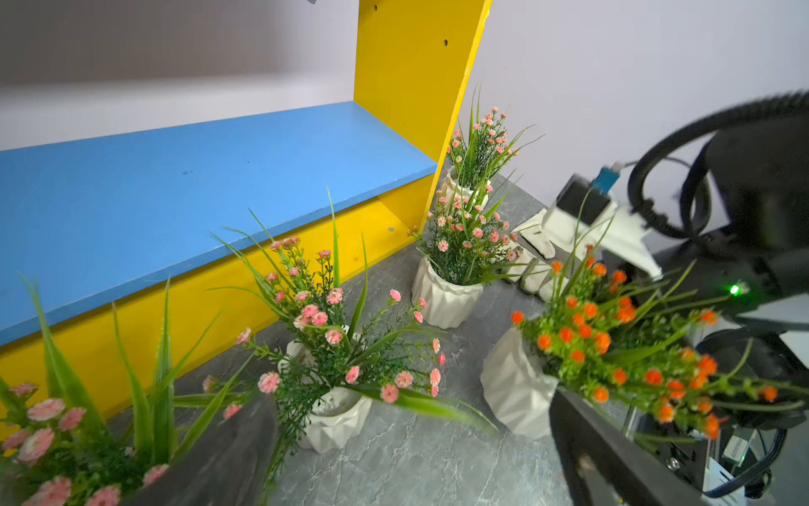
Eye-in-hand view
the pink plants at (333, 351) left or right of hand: left
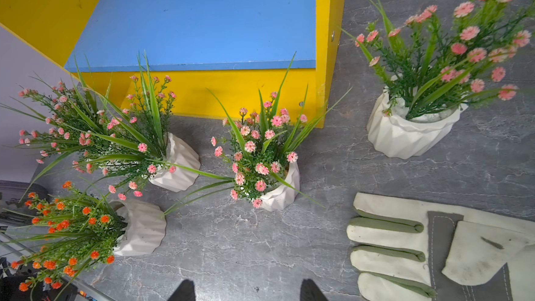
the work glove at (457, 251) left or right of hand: right
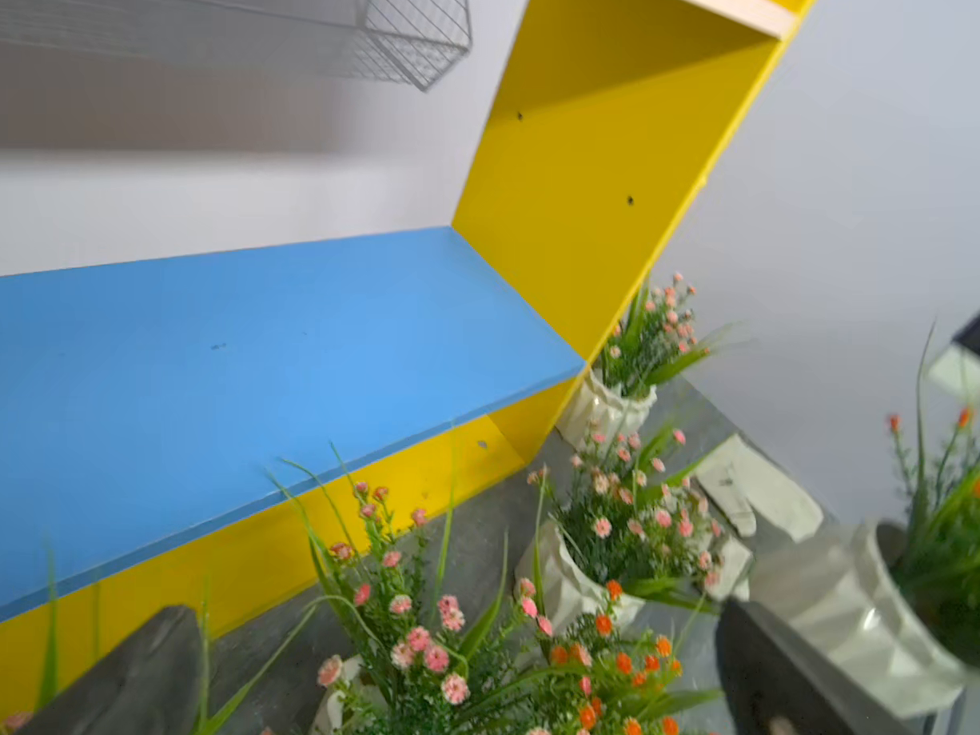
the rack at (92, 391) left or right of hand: left
